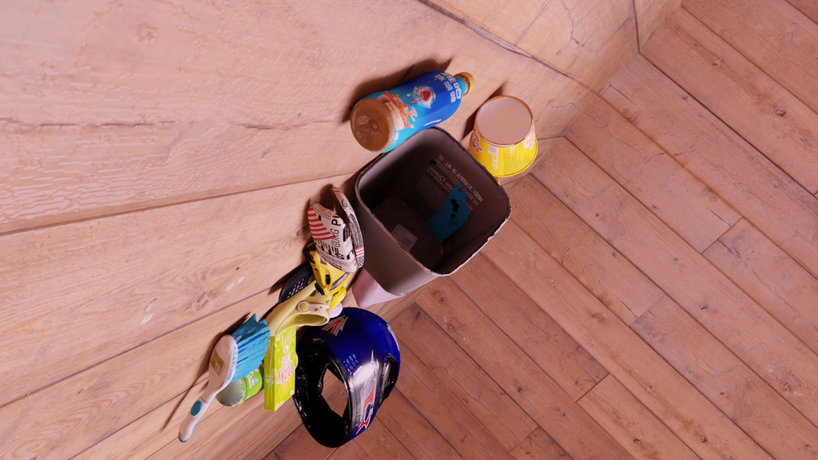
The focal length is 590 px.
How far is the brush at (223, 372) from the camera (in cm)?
98.8
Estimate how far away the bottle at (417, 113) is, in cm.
71.5
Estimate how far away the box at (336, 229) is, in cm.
83.3
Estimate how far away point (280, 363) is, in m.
1.112
